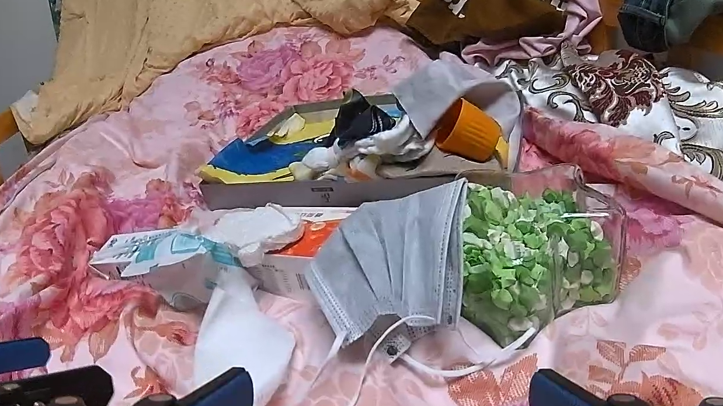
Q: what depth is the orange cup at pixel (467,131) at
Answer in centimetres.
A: Somewhere near 32.8 centimetres.
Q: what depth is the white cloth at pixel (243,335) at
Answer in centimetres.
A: Somewhere near 25.4 centimetres.
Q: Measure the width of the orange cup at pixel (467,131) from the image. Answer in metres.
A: roughly 0.052 metres
